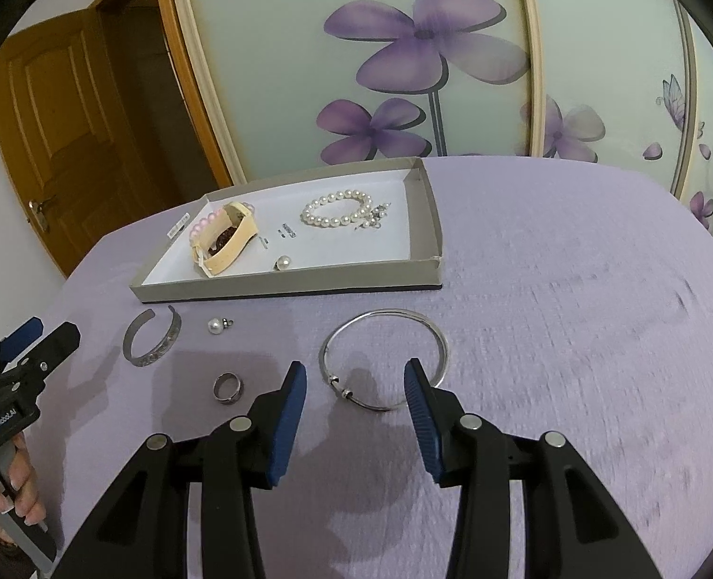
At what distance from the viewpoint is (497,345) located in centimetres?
15.4

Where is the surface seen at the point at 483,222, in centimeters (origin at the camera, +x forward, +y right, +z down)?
(24.1, 11.5, -6.1)

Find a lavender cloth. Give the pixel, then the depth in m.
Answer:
(569, 281), 0.175 m

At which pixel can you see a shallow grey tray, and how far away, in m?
[281, 285], 0.204 m

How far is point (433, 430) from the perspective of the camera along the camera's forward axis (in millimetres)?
76

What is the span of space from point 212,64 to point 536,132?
842mm

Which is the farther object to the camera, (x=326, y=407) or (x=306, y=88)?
(x=306, y=88)

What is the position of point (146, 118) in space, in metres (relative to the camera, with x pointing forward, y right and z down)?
(1.264, -1.360, -1.121)

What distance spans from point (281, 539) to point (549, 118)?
93.1 cm

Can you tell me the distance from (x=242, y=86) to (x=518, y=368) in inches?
30.83

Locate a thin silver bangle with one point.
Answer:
(385, 361)

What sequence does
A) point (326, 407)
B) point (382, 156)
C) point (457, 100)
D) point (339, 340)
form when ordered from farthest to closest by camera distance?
point (382, 156) → point (457, 100) → point (339, 340) → point (326, 407)

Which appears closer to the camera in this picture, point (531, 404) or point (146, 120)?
point (531, 404)

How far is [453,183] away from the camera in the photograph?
0.30 meters

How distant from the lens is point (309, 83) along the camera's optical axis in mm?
557

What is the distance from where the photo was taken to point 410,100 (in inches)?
22.68

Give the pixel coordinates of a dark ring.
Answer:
[228, 388]

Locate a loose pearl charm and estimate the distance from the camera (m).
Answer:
[217,326], 0.197 m

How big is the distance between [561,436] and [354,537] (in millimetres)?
98

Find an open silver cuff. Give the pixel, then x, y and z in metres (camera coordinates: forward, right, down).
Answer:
(152, 337), at (0.210, -0.181, 0.042)

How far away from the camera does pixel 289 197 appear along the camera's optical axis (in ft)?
1.11

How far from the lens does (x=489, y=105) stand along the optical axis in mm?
553

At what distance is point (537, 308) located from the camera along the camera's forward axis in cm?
16.6
